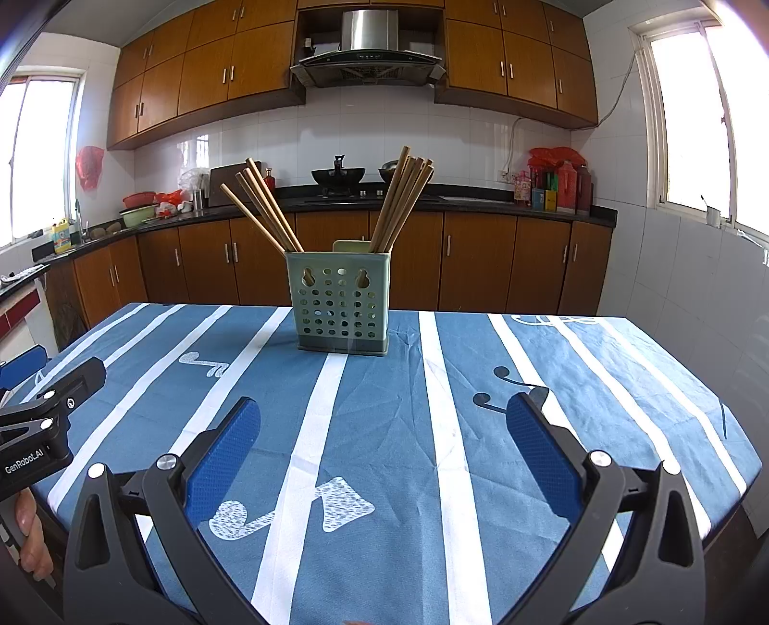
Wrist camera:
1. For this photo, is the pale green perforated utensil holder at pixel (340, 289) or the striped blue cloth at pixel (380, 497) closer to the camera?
the striped blue cloth
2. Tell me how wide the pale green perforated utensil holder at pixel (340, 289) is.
about 12.7 centimeters
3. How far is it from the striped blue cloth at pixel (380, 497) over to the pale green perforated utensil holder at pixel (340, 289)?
about 24.4 centimeters
